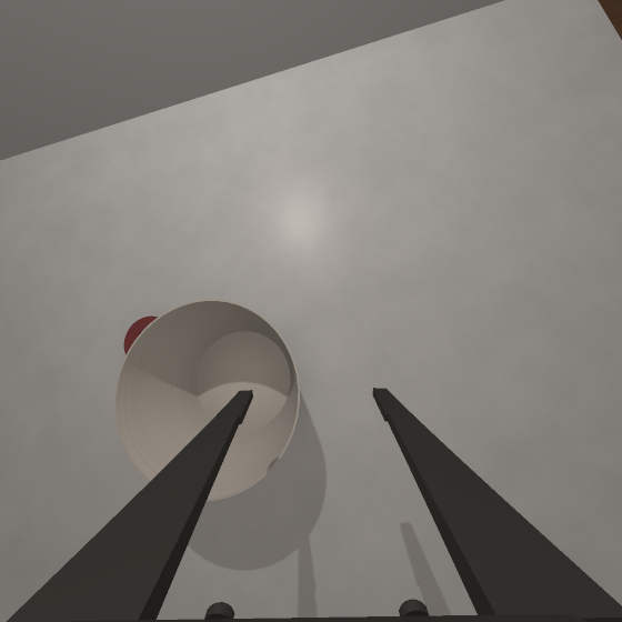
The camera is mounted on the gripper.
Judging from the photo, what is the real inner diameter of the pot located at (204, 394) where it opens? 15.2 cm
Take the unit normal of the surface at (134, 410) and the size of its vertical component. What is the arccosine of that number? 77°
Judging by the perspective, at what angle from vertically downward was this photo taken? 10°
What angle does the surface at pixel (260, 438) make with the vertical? 15°
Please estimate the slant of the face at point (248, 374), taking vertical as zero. 90°
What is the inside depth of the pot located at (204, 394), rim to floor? 8.2 cm
